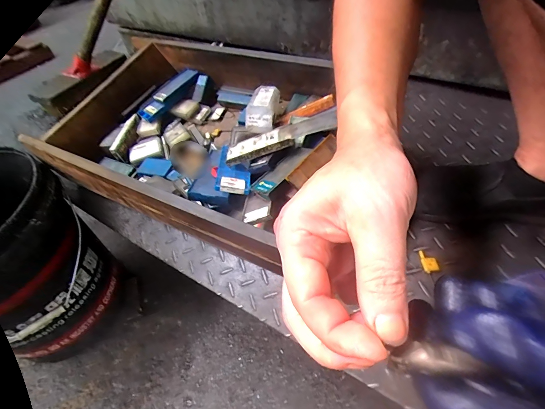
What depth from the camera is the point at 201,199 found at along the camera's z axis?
40.7 cm

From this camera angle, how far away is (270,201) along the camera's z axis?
0.366m

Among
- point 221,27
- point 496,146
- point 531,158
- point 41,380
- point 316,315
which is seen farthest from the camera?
point 221,27

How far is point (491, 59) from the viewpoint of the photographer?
569 mm

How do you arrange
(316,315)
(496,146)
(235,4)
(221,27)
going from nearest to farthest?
1. (316,315)
2. (496,146)
3. (235,4)
4. (221,27)

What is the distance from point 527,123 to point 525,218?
14.2cm

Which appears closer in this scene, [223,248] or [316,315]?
[316,315]

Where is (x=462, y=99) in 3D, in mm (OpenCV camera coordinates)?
(383, -211, 618)

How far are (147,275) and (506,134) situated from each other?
799 millimetres

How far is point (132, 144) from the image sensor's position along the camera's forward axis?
562 mm

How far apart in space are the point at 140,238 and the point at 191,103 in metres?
0.266

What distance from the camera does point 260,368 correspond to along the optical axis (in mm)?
605

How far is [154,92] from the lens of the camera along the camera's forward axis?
59.3 centimetres

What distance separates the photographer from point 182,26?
0.821 meters

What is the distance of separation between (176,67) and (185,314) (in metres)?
0.540

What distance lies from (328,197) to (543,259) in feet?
1.331

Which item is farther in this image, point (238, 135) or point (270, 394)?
point (270, 394)

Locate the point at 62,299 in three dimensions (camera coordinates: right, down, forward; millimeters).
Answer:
(-378, 170, 549)

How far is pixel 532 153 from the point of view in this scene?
1.225 feet

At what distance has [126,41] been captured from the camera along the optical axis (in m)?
0.999

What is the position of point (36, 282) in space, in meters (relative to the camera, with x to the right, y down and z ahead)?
(-0.380, 0.127, 0.493)

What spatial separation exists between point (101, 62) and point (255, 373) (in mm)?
783

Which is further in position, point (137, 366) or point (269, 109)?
point (137, 366)
